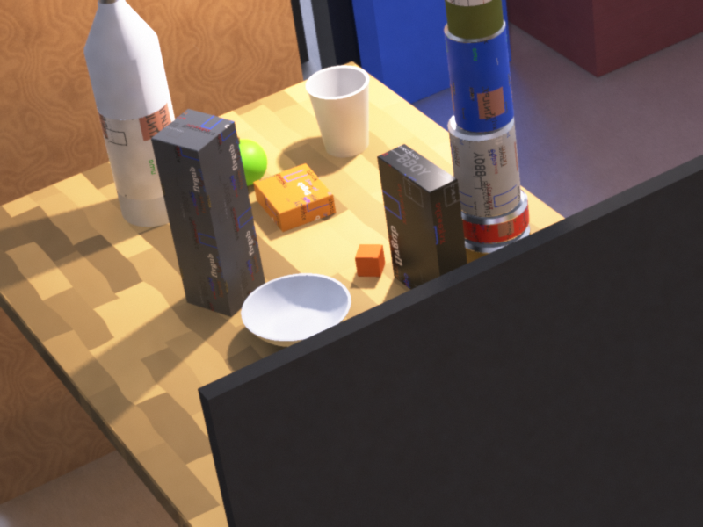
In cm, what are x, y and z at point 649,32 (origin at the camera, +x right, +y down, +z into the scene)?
(56.8, -44.0, 378.9)

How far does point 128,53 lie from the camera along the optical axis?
231.2 cm

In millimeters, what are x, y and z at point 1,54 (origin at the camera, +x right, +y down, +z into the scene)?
(-467, -278, 2650)

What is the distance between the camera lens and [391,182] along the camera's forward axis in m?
2.20

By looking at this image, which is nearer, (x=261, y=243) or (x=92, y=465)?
(x=261, y=243)

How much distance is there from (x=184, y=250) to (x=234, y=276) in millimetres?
63

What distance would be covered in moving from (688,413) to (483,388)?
0.29m

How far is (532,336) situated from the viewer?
6.197 ft

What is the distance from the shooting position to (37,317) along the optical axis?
2322mm

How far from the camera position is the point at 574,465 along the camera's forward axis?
6.587 feet

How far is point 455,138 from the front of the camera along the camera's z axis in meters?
2.20

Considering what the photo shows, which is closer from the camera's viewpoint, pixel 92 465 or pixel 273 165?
pixel 273 165

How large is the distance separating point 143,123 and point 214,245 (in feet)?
0.75

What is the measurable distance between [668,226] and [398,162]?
37.6 cm

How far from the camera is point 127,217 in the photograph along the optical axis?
245.6 centimetres

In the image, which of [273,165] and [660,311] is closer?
[660,311]

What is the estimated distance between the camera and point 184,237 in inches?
88.23
